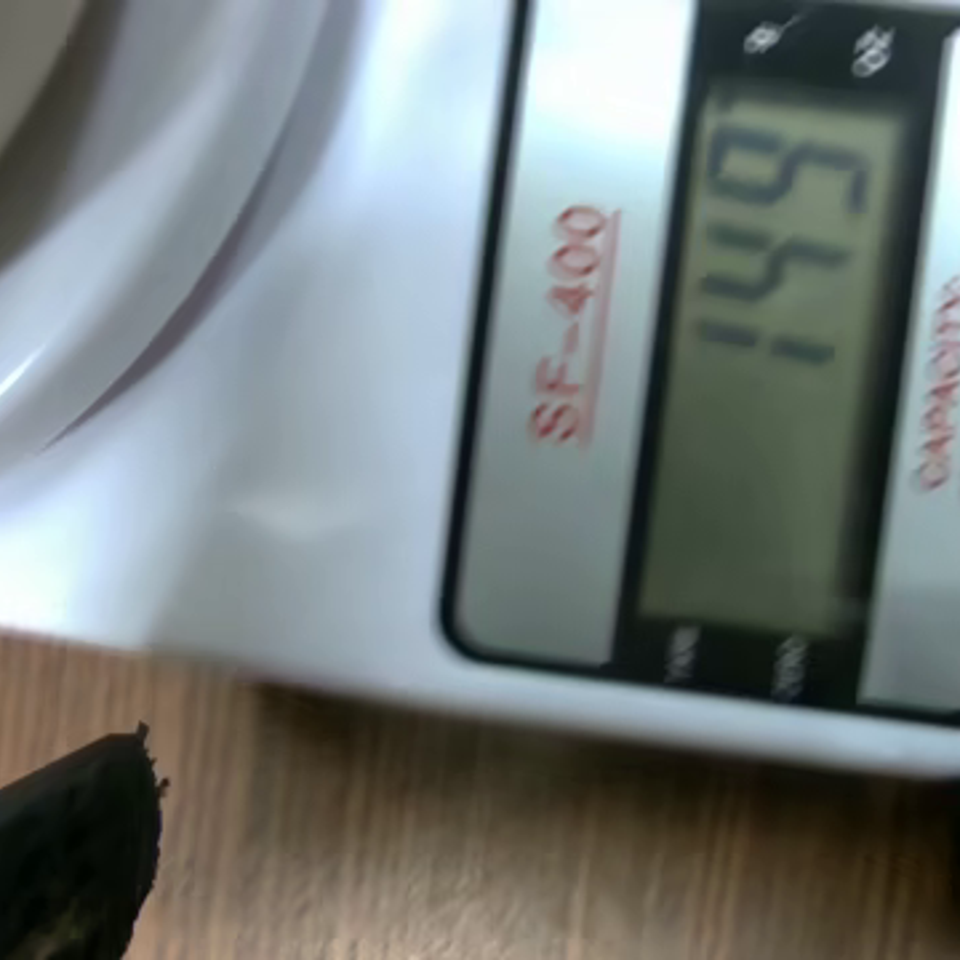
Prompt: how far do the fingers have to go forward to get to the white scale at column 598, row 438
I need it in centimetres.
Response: 0.6

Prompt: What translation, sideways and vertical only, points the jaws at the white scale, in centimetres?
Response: right 0.3, up 3.9

